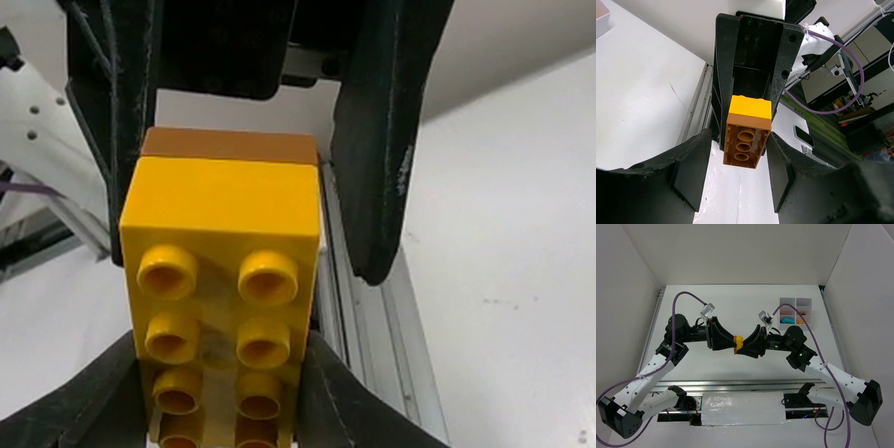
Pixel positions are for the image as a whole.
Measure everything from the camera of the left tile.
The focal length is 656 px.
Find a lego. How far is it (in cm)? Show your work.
Location: (220, 284)
Endpoints: (126, 288), (312, 300)
Apparent span = sqrt((312 - 126)**2 + (300 - 288)**2) = 186 px
Actual span ~ 3.2 cm
Distance = focal length * actual span / apparent span = 656 * 3.2 / 186 = 11.3 cm
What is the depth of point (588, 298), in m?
0.474
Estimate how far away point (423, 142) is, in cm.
69.0
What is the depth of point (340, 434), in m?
0.088
